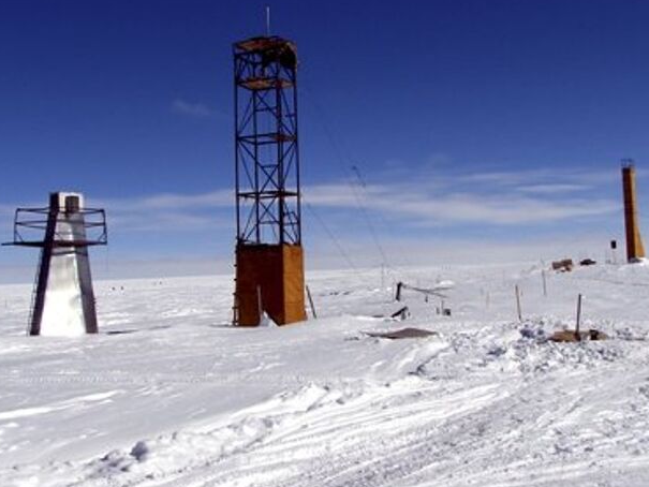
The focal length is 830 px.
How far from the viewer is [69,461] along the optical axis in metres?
7.23

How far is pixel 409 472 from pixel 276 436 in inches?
70.2

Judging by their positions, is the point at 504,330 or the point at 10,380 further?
the point at 504,330

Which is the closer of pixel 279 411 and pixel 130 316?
pixel 279 411

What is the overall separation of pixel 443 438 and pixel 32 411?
4.91 m

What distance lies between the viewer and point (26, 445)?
7992 mm

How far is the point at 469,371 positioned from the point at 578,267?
33037 mm

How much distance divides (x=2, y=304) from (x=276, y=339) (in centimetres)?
5087

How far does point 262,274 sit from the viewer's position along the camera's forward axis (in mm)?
23378

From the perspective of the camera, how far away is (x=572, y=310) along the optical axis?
24.5m

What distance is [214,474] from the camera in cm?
692

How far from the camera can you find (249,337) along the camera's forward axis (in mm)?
18512

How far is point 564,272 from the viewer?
4172 cm

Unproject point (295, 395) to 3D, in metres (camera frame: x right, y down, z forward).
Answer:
(-0.35, 1.85, 10.17)

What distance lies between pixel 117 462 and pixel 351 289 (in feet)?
157

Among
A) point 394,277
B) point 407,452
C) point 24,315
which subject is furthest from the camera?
point 394,277

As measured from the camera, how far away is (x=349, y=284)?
65.5m

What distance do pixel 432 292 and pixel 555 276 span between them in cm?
821

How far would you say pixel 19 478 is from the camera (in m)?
6.69

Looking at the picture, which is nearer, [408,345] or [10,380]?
[10,380]

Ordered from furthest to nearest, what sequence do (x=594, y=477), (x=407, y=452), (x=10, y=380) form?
(x=10, y=380) → (x=407, y=452) → (x=594, y=477)

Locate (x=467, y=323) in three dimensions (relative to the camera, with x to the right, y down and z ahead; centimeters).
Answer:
(344, 192, 2012)

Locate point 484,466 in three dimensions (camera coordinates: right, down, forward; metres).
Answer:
(1.36, 1.89, 7.12)
